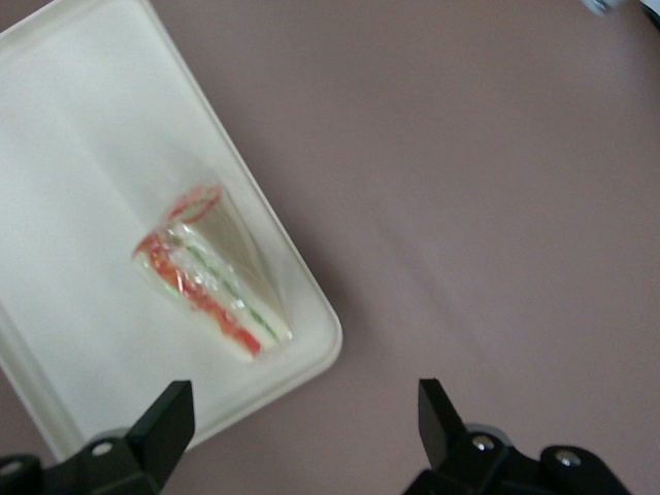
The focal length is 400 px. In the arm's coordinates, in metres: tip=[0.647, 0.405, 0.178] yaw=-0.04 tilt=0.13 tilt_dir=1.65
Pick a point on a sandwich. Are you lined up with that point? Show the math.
Sandwich: at (212, 274)
Spot straight below the gripper: (327, 310)
Gap right in the image ≈ -0.073 m
Gap up in the image ≈ 0.036 m
Image right, in the arm's axes = (cos(yaw), sin(yaw)) = (cos(-0.04), sin(-0.04)) = (0.999, -0.040)
Image up, in the arm's axes = (-sin(yaw), cos(yaw)) = (0.040, 0.999)
Move = gap right · image right + gap up · image up = -0.073 · (0.999, -0.040) + 0.036 · (0.040, 0.999) = (-0.071, 0.039) m
Goal = tip + move = (0.647, 0.405) + (-0.071, 0.039) = (0.576, 0.444) m
Distance to move = √((-0.071)² + 0.039²) = 0.081 m
Lined up (within 0.02 m)? 0.081 ≥ 0.02, so no
